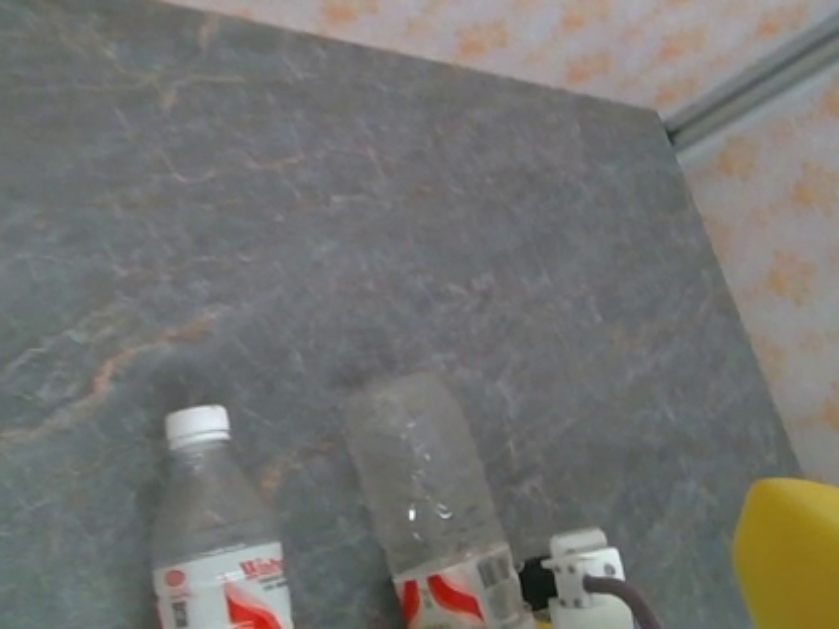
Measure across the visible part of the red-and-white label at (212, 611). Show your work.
Actual size ≈ 5.9 cm
Edges: (162, 620), (289, 599)
Size in pixels = √((289 - 162)² + (620 - 599)²) = 129 px
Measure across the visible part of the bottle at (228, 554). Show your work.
Actual size ≈ 6.0 cm
Edges: (153, 563), (281, 548)
Size in pixels = √((281 - 153)² + (563 - 548)²) = 129 px
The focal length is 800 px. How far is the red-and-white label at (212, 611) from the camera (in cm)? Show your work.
Depth = focal length × actual size / size in pixels = 800 × 5.9 / 129 = 36.6 cm
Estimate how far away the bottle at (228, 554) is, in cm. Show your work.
Depth = focal length × actual size / size in pixels = 800 × 6.0 / 129 = 37.2 cm
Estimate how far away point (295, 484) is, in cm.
46.7
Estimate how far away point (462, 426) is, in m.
0.538
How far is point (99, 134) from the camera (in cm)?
50.1
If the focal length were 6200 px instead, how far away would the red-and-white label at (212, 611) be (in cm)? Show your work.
Depth = focal length × actual size / size in pixels = 6200 × 5.9 / 129 = 283.6 cm
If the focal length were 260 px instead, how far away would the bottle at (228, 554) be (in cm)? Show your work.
Depth = focal length × actual size / size in pixels = 260 × 6.0 / 129 = 12.1 cm
